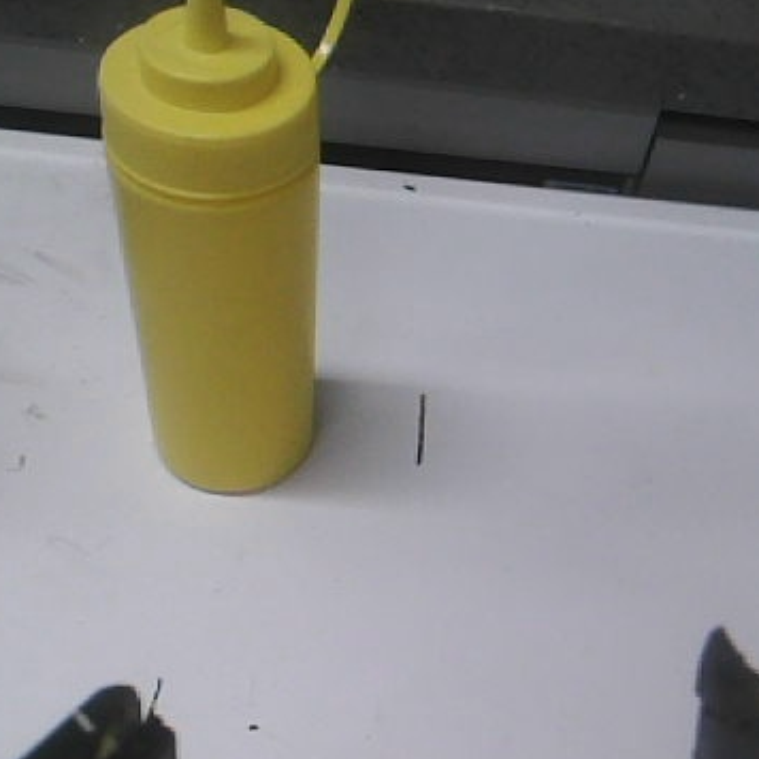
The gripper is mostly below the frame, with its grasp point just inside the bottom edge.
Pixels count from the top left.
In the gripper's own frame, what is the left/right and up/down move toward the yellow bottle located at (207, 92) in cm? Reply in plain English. Move 5.7 centimeters to the left and 6.6 centimeters up.
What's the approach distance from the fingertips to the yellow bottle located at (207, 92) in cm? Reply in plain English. About 19.6 centimeters, forward only.
